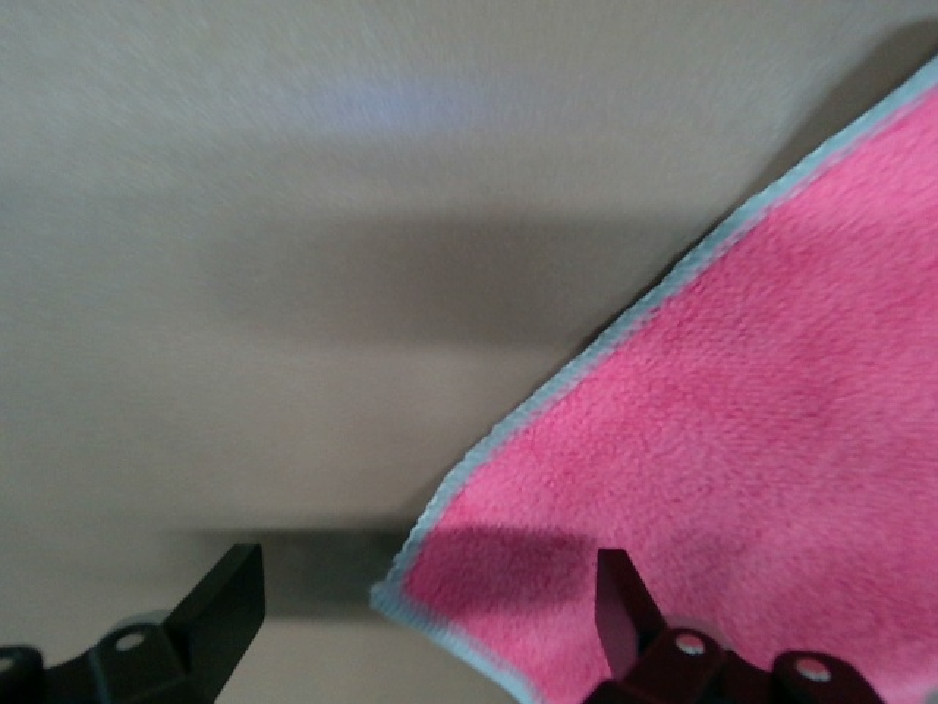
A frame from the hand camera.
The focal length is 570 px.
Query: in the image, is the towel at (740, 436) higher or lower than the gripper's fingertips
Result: Higher.
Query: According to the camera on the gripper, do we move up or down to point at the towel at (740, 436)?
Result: Up.
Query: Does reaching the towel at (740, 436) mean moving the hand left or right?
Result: Right.
